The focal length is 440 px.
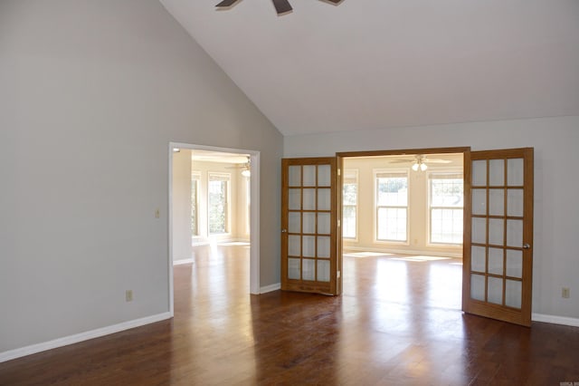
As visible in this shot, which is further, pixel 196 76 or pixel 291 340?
pixel 196 76

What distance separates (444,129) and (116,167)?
13.2 ft

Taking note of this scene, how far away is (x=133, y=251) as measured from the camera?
4.80m

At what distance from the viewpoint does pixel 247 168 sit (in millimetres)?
12359

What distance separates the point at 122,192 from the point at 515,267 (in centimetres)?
449

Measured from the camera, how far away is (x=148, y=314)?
16.3ft

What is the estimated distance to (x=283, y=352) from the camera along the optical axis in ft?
13.3

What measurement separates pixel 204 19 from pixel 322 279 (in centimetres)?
390

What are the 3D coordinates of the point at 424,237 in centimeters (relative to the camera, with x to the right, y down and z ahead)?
(329, 109, 1066)

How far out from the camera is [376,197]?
11297 millimetres

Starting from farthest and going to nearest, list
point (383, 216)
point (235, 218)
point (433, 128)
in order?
point (235, 218) → point (383, 216) → point (433, 128)

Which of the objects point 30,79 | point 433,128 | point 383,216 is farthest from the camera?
point 383,216

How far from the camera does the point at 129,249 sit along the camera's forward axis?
4.77 m

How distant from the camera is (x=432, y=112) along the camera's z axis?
553cm

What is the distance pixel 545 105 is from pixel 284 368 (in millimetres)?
3984

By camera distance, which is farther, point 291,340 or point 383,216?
point 383,216

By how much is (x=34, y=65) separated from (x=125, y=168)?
4.16ft

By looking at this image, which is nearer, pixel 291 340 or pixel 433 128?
pixel 291 340

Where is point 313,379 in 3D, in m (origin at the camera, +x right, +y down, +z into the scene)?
(0.19, 1.46, 3.45)

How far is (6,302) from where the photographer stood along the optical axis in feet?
12.6

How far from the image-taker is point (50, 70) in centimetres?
410

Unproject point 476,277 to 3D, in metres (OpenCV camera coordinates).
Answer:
(2.31, 1.05, 5.42)

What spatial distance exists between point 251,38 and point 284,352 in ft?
11.4
